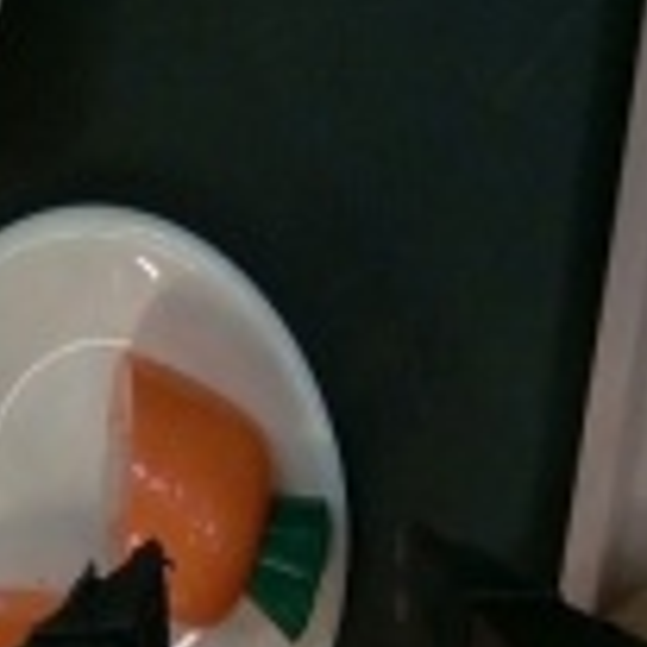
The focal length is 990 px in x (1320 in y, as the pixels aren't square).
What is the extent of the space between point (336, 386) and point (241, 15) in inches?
2.23

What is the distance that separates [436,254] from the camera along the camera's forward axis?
194mm

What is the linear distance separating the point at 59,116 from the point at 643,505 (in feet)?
0.419

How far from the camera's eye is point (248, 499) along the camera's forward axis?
0.597 ft

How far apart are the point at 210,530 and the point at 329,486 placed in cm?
2.6

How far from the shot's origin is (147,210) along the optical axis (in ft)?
0.656

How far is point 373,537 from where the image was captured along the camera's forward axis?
7.92 inches

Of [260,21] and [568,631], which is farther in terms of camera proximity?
[260,21]

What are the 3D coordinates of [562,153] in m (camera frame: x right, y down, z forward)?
(0.044, -0.023, 0.190)

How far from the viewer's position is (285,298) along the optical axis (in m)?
0.198

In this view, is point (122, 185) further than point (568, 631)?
Yes

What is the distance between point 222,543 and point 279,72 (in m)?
0.069

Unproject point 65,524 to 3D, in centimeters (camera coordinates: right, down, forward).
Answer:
(-5.4, 3.2, 20.3)

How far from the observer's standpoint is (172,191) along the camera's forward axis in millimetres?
199

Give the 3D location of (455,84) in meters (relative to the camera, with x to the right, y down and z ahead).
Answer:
(0.024, -0.033, 0.191)

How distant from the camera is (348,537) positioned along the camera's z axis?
20.0 cm

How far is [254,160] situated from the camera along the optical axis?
19.7cm

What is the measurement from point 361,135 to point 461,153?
0.063ft

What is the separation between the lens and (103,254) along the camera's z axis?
0.192 m

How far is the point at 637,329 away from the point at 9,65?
0.418ft

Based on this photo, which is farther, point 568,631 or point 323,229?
point 323,229
